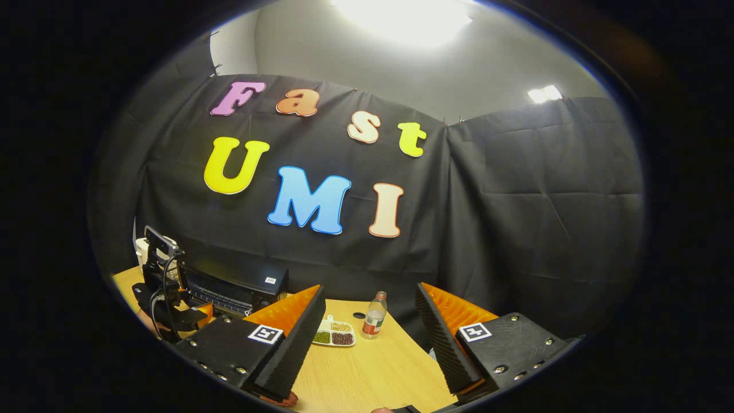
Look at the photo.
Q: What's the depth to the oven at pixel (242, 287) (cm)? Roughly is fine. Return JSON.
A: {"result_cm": 35}
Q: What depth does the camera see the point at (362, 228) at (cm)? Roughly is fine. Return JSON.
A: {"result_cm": 80}
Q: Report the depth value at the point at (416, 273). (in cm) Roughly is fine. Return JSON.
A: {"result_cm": 86}
